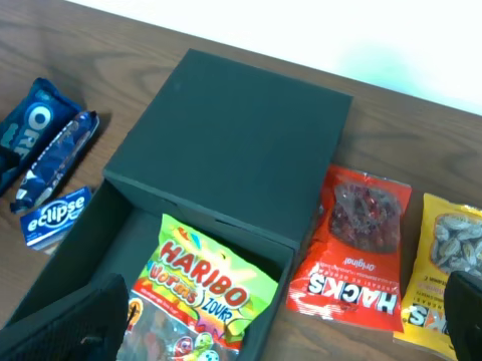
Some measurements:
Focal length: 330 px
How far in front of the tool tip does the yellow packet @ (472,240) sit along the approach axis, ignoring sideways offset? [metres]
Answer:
0.216 metres
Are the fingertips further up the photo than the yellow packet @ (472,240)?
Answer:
no
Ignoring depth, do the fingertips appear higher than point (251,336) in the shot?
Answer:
yes
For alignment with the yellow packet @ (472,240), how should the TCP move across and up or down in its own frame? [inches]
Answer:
right by 8.0 inches / down by 5.2 inches
